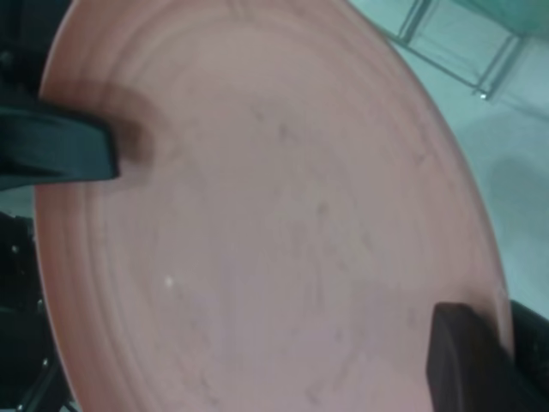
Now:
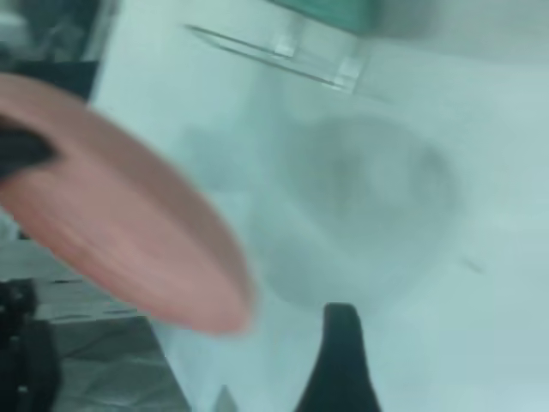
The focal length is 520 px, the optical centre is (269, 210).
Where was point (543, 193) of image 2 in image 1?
out of view
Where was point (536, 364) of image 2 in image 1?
out of view
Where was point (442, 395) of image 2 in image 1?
out of view
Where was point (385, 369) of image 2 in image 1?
out of view
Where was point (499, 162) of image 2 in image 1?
out of view
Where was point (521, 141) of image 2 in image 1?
out of view
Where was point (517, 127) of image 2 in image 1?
out of view
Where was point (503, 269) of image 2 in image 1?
out of view
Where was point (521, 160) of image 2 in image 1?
out of view
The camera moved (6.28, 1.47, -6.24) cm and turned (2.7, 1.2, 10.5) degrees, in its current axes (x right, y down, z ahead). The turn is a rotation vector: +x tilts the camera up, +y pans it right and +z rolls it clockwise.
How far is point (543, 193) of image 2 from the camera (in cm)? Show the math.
In image 1: out of view, so can't triangulate
Estimated depth ≈ 25.7 cm
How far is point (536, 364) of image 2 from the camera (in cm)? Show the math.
In image 1: out of view, so can't triangulate
Estimated depth ≈ 25.4 cm
